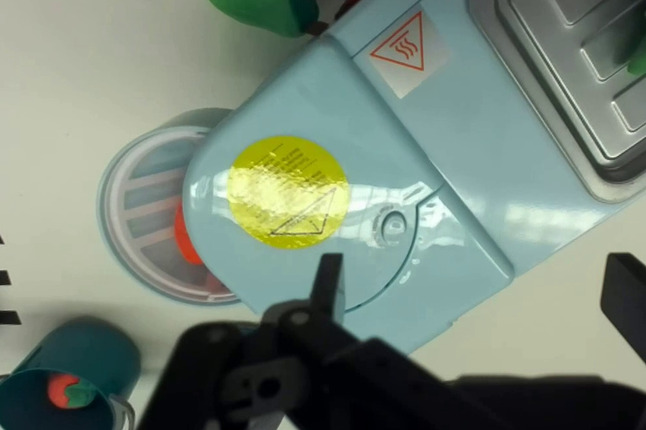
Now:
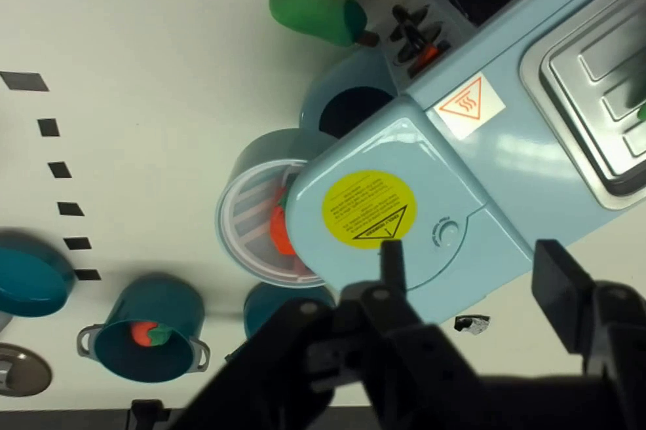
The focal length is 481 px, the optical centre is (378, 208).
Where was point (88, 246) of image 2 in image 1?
[7, 281]
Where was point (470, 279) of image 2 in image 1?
[428, 298]
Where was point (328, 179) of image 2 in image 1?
[232, 147]
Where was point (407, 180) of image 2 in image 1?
[334, 151]
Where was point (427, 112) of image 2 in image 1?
[356, 59]
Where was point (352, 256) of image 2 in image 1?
[270, 260]
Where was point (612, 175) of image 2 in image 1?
[604, 158]
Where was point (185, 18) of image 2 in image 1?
[121, 13]
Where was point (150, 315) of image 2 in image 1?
[66, 366]
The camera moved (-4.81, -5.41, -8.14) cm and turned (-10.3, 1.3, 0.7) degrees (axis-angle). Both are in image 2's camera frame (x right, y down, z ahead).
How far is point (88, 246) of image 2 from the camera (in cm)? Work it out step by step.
In image 1: (7, 281)
Lens distortion: small
Without the rotation = (7, 281) rotated by (10.3, -1.3, -0.7) degrees = (-6, 199)
Disparity in x = -6 − 88 = -94 px
Pixels from centre = -6 − 378 = -384 px
Depth = (focal length × move right − pixels from centre × move ahead) ÷ disparity = (481 × (-4.81) − (-384) × (-8.14)) ÷ (-94) = (-2313.61 − 3125.76) ÷ (-94) = -5439.37 ÷ (-94) = 57.9 cm
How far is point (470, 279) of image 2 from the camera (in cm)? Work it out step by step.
In image 1: (428, 298)
Lens distortion: small
Without the rotation = (428, 298) rotated by (10.3, -1.3, -0.7) degrees = (417, 210)
Disparity in y = 210 − 279 = -69 px
Pixels from centre = 210 − 208 = 2 px
Depth = (focal length × move down − pixels from centre × move ahead) ÷ disparity = (481 × (-5.41) − 2 × (-8.14)) ÷ (-69) = (-2602.21 − (-16.28)) ÷ (-69) = -2585.93 ÷ (-69) = 37.5 cm
